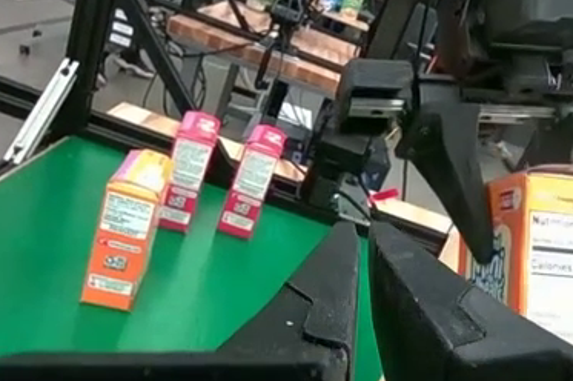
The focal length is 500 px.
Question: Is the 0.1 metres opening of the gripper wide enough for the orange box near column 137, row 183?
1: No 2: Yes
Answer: 2

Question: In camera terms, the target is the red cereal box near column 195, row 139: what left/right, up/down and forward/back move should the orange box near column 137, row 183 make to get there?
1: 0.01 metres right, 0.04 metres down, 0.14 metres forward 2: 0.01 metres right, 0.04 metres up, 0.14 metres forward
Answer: 2

